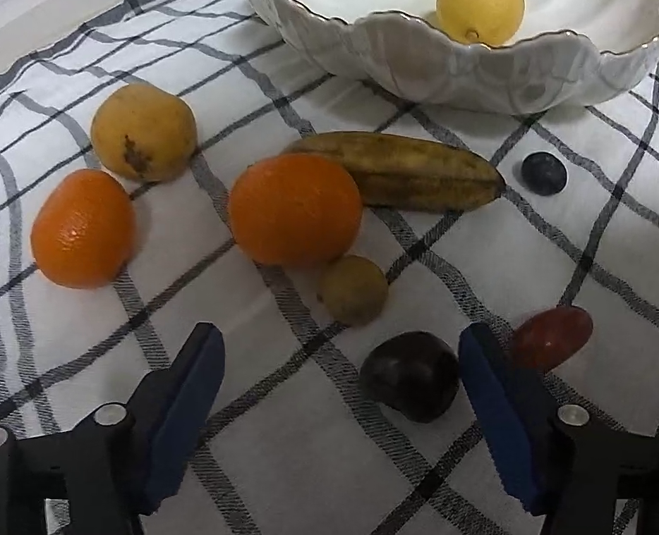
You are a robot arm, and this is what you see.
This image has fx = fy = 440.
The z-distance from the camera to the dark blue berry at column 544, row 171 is 17.0 cm.
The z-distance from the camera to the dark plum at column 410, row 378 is 11.9 cm.
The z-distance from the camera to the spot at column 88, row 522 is 5.1 cm.
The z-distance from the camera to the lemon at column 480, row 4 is 19.6 cm.
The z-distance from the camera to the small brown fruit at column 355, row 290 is 13.8 cm.
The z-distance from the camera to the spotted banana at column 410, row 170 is 15.7 cm.
